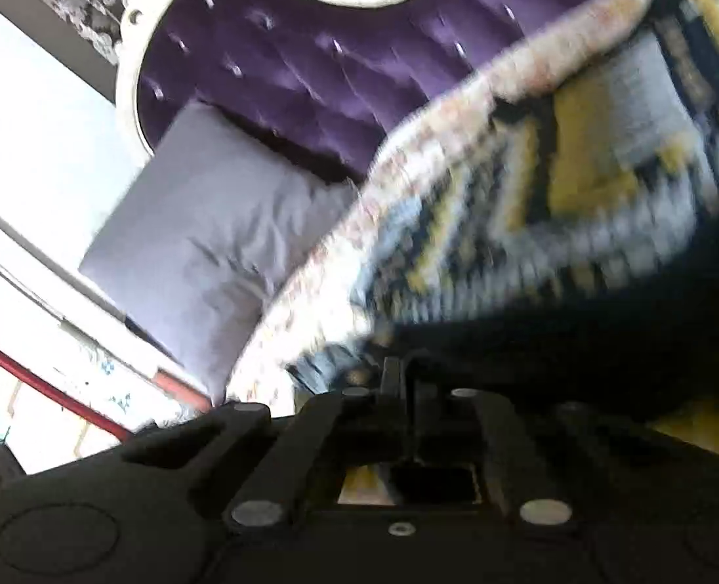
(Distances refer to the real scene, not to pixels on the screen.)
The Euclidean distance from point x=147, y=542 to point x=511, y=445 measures 0.06 m.
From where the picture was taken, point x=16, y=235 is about 0.81 m away.
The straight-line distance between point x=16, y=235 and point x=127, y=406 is 0.60 m.
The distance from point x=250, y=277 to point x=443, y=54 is 0.39 m.
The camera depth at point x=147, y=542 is 0.05 m.
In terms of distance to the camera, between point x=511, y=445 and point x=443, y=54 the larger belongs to point x=443, y=54.
